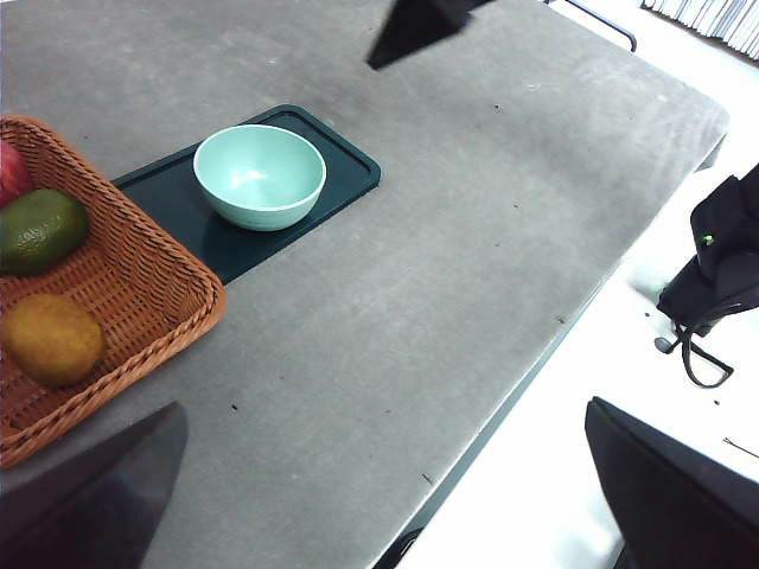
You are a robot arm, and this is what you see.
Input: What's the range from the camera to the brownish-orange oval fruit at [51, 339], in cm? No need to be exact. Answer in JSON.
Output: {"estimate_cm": 37}
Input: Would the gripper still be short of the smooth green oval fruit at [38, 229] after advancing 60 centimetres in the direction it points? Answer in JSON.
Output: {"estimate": false}
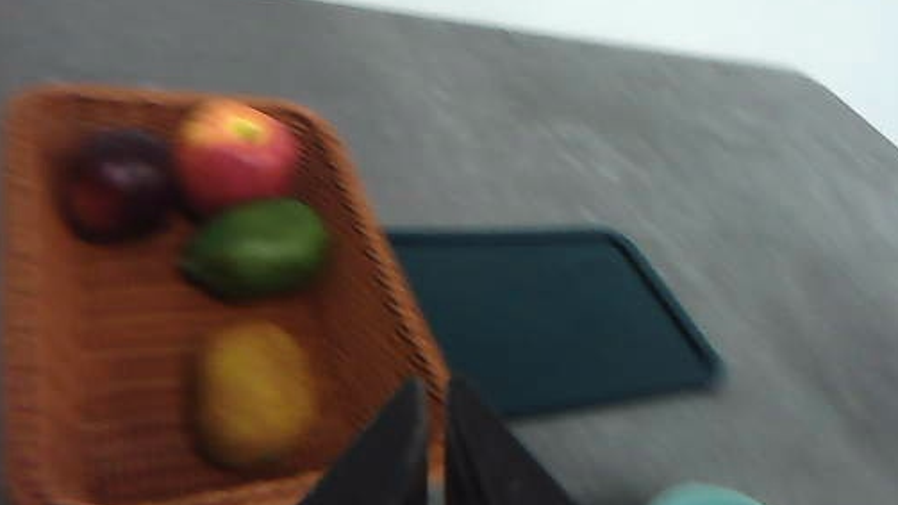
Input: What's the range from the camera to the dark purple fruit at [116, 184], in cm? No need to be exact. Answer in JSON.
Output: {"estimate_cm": 44}
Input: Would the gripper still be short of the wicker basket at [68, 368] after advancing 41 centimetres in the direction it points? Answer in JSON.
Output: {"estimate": false}
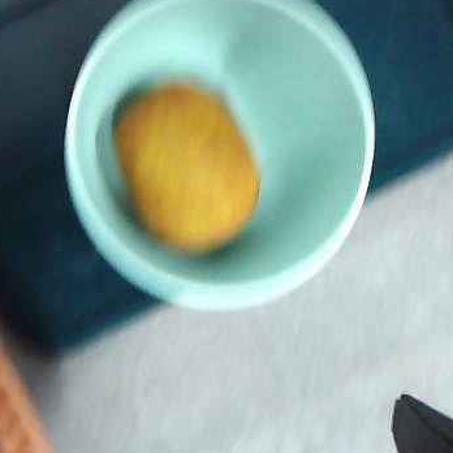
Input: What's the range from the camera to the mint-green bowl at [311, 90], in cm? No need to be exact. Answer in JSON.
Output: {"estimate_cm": 26}
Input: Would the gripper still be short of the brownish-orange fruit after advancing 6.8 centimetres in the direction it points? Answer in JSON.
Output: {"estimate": true}
